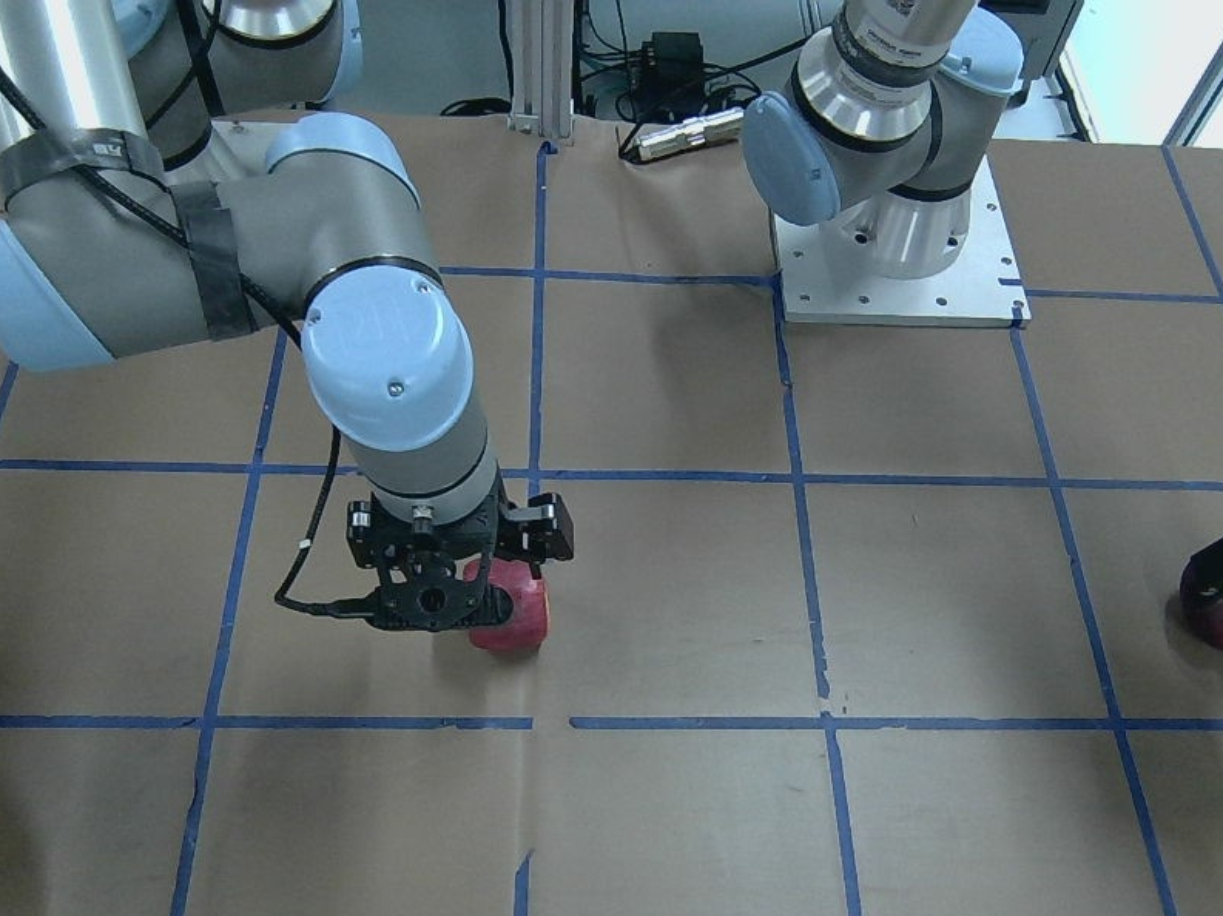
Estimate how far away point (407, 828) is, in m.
0.81
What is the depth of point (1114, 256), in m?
1.15
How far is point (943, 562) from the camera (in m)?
0.95
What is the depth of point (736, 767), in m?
0.84
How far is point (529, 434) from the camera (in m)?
0.99
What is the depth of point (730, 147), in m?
1.18
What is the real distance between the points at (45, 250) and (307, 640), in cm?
41.9
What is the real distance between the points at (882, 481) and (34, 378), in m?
0.79
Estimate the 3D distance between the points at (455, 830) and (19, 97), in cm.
53.9
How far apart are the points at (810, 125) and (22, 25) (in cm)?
57.7
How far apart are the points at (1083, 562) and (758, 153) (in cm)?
45.9
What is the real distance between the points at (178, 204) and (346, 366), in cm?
13.6
